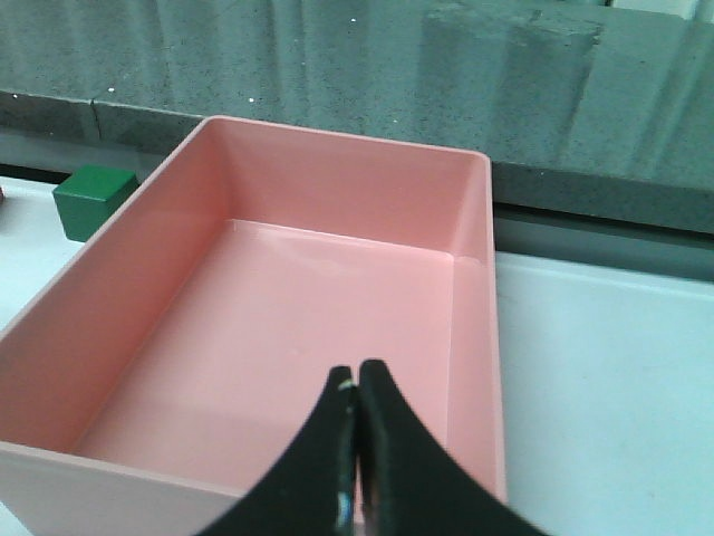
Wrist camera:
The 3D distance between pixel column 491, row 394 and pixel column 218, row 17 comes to 0.641 m.
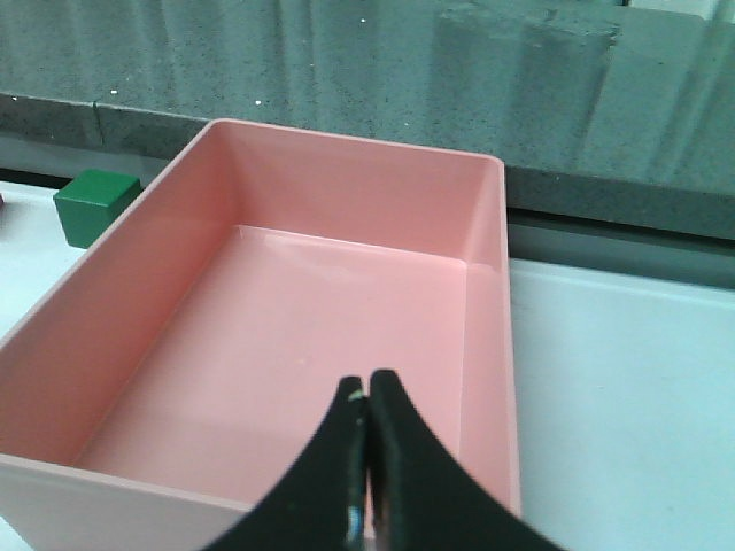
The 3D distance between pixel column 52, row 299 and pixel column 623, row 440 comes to 0.349 m.
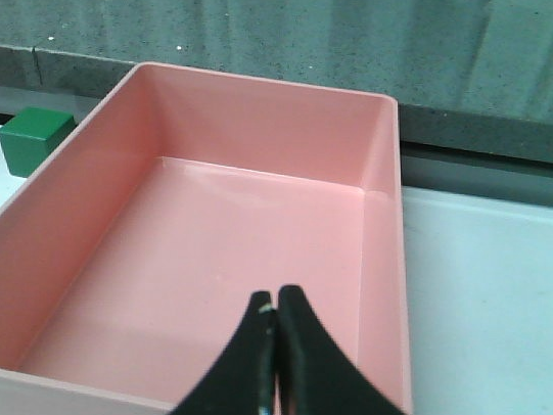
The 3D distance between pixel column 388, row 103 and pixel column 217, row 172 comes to 0.179 m.
